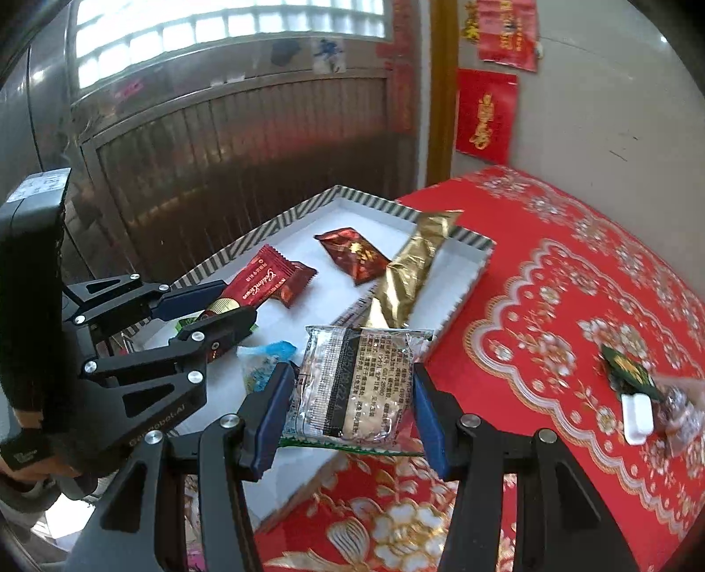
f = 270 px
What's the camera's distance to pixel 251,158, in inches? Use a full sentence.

The range from the camera to pixel 251,158 is 16.9in.

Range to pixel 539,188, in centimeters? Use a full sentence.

The depth of pixel 539,188 is 48.5cm.

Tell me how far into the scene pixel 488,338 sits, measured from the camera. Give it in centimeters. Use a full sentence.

The camera is separated from pixel 488,338 by 21.8cm.

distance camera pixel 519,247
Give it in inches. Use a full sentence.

The distance from the camera to pixel 519,247 is 12.5in.

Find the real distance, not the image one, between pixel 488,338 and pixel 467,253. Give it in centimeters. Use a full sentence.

The straight-line distance between pixel 488,338 and pixel 467,253 is 10.6cm.

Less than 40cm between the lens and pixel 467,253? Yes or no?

Yes.

